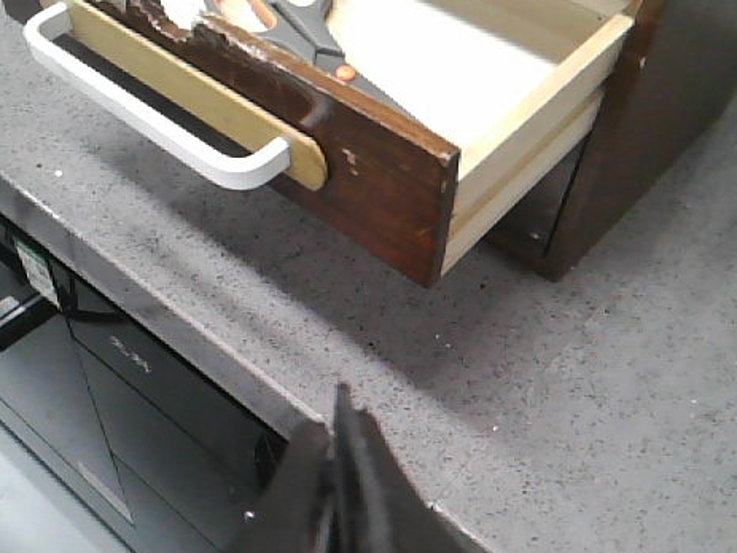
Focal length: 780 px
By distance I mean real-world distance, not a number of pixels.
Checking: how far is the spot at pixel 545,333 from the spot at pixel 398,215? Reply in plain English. The direct distance between the spot at pixel 545,333 and the spot at pixel 398,215 works out to 17.8 cm.
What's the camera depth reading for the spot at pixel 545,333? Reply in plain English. In this image, the depth of the spot at pixel 545,333 is roughly 46.9 cm.
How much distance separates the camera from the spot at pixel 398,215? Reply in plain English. The spot at pixel 398,215 is at a depth of 32.8 cm.
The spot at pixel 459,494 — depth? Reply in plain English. The spot at pixel 459,494 has a depth from the camera of 39.8 cm.
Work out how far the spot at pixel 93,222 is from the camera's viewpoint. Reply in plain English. The picture puts the spot at pixel 93,222 at a depth of 49.8 cm.
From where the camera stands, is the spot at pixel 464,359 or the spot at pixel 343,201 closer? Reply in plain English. Weighing the spot at pixel 464,359 against the spot at pixel 343,201 for camera distance, the nearer is the spot at pixel 343,201.
